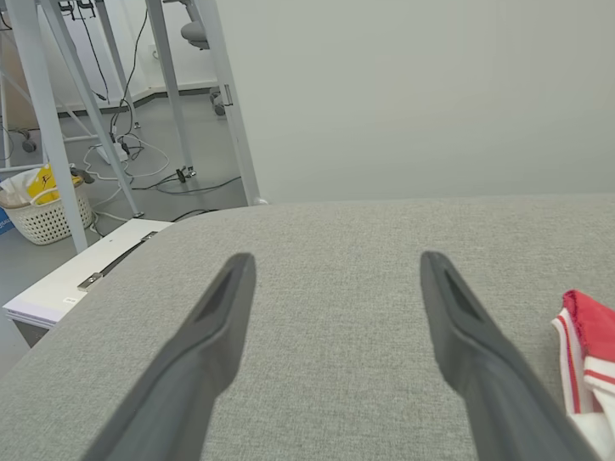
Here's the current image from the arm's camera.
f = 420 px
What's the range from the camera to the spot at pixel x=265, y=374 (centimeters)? The spot at pixel x=265, y=374 sits about 26.8 cm away.
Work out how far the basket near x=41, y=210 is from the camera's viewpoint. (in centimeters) The basket near x=41, y=210 sits about 135.0 cm away.
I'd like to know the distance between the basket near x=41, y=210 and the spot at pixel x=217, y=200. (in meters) Straight line: 0.559 m.
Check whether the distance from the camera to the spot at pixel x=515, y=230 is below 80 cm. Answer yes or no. Yes.
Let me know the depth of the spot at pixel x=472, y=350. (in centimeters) About 7.6 cm from the camera.
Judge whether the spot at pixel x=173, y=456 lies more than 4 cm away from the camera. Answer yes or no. Yes.
